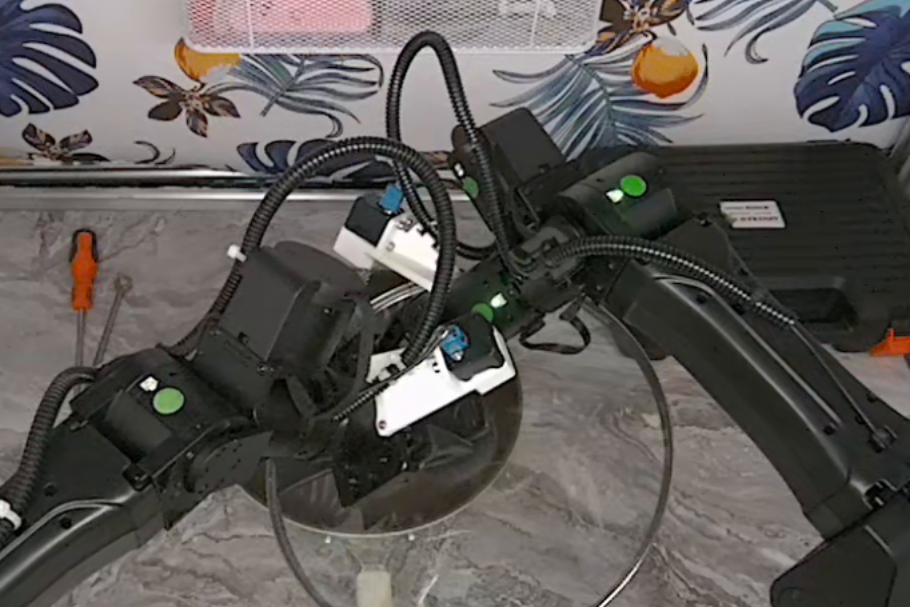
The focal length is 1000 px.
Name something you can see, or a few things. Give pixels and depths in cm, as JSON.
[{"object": "black tool case", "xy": [843, 222], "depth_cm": 112.1}, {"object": "orange handled screwdriver", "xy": [84, 266], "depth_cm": 115.0}]
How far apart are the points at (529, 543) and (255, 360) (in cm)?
51.1
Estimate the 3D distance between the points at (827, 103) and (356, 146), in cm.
86.8
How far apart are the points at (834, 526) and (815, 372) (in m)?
0.079
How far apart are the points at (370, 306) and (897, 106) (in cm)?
91.7
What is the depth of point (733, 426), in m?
0.551
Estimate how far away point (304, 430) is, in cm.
58.2
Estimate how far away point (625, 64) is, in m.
1.113
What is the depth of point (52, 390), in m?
0.500
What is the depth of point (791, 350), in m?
0.529
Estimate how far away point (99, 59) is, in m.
1.125
